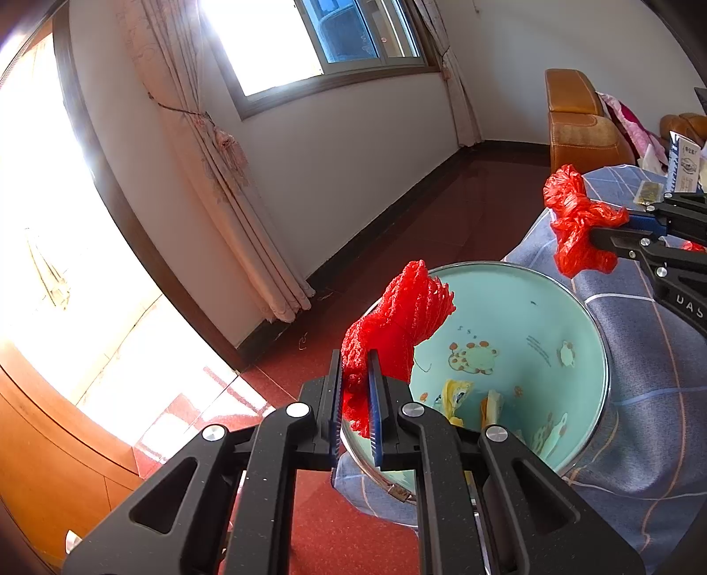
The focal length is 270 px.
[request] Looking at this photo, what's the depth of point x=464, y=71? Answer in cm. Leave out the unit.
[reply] 168.6
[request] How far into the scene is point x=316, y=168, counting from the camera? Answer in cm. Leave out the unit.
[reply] 113.6
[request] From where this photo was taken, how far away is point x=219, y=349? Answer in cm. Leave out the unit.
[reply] 98.7
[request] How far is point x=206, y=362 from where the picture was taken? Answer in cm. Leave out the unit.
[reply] 123.4
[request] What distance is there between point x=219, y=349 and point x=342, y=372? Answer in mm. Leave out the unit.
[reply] 1052
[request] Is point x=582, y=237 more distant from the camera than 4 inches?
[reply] Yes
